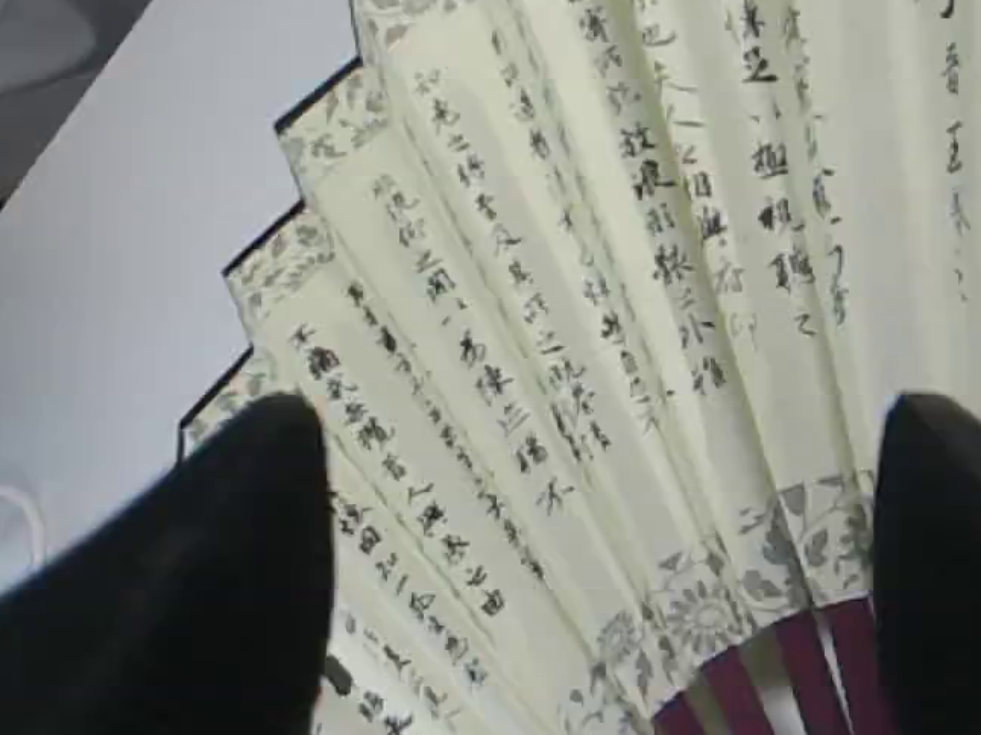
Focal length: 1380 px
Could you tell me how far to the left or right the folding fan is from the fingers, in millimeters? Answer: It comes to 34 mm to the right.
Looking down the gripper's axis, how far ahead of the tips is the folding fan, in millimeters? Answer: That'd be 157 mm.
